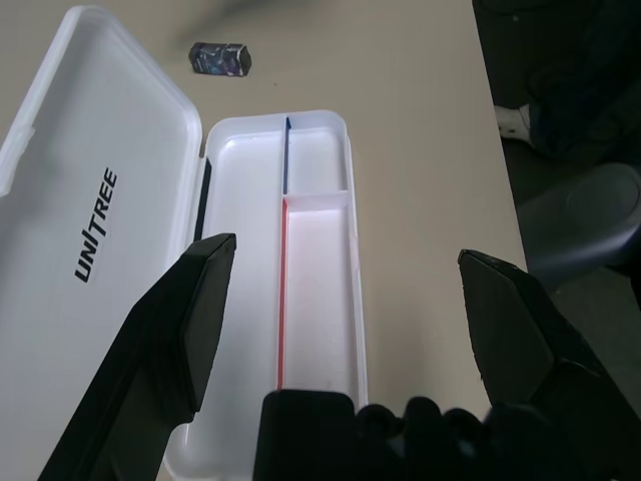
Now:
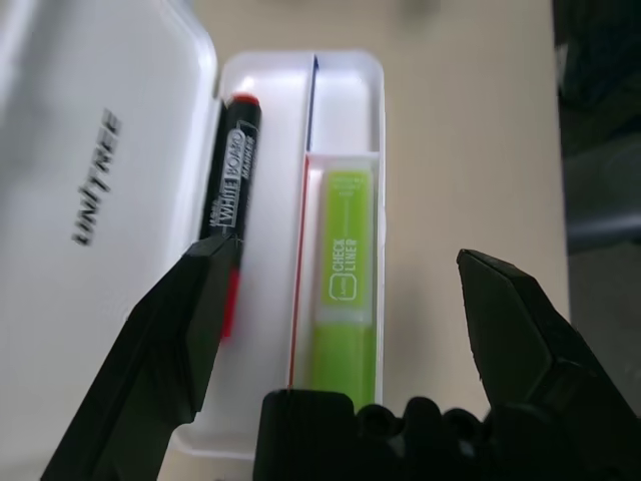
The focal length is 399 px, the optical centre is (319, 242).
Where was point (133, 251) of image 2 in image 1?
[128, 288]
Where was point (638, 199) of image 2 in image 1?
[600, 225]
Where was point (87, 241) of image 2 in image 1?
[87, 277]
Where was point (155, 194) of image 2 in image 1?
[148, 239]
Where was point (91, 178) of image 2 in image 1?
[92, 224]
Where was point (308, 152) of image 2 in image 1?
[286, 195]
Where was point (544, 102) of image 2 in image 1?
[488, 139]
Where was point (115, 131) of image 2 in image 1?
[112, 184]
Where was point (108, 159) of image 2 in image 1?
[106, 208]
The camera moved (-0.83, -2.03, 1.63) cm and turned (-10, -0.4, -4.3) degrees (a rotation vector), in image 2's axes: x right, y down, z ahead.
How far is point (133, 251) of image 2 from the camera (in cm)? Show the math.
Match in image 1: (128, 288)
Lens distortion: small
Without the rotation = (128, 288) rotated by (10, 0.4, 4.3) degrees = (131, 204)
Shift in y = 204 - 251 = -47 px
Pixels from centre = 204 - 242 = -38 px
Depth = (focal length * move down - pixels from centre * move ahead) / shift = (399 * (-2.03) - (-38) * 1.63) / (-47) = (-809.97 - (-61.94)) / (-47) = -748.03 / (-47) = 15.9 cm
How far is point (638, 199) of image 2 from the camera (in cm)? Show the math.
Match in image 1: (600, 225)
Lens distortion: small
Without the rotation = (600, 225) rotated by (10, 0.4, 4.3) degrees = (613, 176)
Shift in x = 613 - 638 = -25 px
Pixels from centre = 613 - 319 = 294 px
Depth = (focal length * move right - pixels from centre * move ahead) / shift = (399 * (-0.83) - 294 * 1.63) / (-25) = (-331.17 - 479.22) / (-25) = -810.39 / (-25) = 32.4 cm
